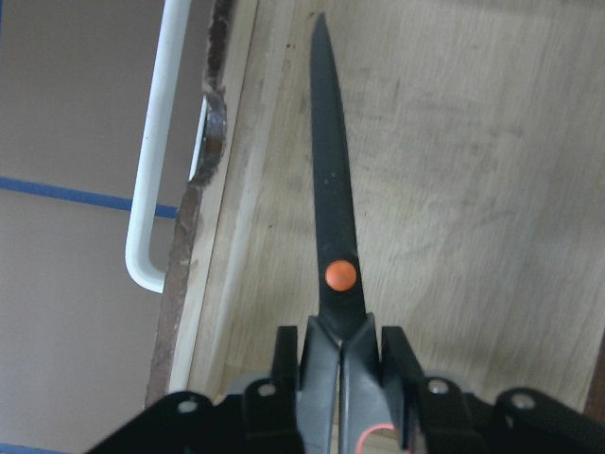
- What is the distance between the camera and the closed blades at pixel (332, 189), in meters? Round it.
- about 0.15 m
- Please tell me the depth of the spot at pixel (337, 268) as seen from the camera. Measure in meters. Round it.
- about 0.14 m
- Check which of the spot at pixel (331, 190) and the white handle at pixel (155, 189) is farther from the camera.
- the white handle at pixel (155, 189)
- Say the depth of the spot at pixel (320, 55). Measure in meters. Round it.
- about 0.17 m
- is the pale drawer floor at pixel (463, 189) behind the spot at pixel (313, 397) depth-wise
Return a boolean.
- true
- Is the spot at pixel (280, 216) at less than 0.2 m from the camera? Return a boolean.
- false
